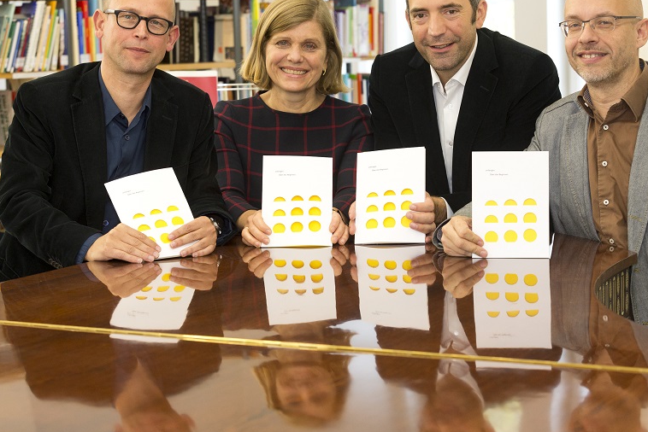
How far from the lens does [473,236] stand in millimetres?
2209

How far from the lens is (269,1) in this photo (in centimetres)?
602

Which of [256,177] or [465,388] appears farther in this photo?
[256,177]

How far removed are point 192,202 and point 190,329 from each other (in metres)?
1.10

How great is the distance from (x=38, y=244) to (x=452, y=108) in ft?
5.11

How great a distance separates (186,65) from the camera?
5897mm

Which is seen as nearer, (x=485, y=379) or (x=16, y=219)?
(x=485, y=379)

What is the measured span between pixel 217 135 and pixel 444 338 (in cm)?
167

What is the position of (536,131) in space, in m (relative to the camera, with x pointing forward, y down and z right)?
(2.67, -0.27, 0.67)

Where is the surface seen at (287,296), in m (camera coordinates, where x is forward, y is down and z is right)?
(1.94, 0.18, -0.08)

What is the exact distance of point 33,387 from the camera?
4.59ft

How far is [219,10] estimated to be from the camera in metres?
6.05

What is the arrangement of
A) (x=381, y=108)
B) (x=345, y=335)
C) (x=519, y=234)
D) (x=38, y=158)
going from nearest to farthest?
(x=345, y=335)
(x=519, y=234)
(x=38, y=158)
(x=381, y=108)

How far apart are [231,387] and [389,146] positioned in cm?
189

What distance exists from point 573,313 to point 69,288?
117 cm

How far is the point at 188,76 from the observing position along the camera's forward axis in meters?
4.98

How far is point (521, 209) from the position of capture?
221cm

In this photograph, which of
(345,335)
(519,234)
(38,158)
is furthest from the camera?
(38,158)

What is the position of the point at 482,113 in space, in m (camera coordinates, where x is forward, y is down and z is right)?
(3.09, -0.38, 0.58)

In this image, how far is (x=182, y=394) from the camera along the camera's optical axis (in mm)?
1339

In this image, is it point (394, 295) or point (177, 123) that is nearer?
point (394, 295)

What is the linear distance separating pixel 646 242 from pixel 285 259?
1.00m

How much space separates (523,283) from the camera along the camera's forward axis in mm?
1951
